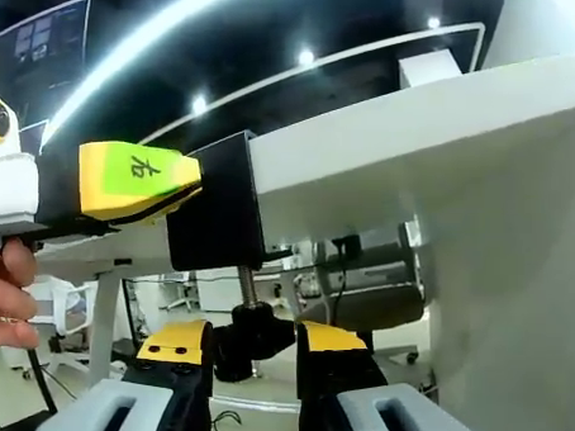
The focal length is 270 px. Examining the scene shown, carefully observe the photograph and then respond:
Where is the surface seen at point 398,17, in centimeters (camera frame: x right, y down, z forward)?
(136.0, -221.5, 226.4)

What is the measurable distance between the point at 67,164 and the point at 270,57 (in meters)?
3.400

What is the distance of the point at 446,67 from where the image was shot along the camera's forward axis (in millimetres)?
2540

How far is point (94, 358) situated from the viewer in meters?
0.487

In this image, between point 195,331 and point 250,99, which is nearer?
point 195,331

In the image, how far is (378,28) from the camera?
8.115 ft

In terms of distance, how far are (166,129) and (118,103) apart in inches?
37.50

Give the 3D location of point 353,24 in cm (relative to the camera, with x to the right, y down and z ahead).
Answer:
(82.8, -213.8, 243.0)

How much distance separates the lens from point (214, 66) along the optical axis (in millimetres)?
2869

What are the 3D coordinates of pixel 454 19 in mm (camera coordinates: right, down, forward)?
(2161, -2304, 2151)

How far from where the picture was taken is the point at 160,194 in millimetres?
89

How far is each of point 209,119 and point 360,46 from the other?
257.0 cm

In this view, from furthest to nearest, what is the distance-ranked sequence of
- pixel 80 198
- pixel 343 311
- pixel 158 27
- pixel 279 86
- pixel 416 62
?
pixel 279 86 > pixel 416 62 > pixel 158 27 > pixel 343 311 > pixel 80 198

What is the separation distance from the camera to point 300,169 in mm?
99

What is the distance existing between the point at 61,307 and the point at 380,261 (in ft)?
5.399

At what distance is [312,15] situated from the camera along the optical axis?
2288mm

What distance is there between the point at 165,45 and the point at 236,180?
320.8 cm

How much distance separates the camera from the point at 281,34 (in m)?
2.531

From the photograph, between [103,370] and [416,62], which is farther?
[416,62]

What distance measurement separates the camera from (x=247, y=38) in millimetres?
2526

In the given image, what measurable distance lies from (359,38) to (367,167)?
11.220 feet

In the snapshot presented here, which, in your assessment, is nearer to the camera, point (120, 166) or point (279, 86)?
point (120, 166)

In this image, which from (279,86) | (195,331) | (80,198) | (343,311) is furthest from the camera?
(279,86)
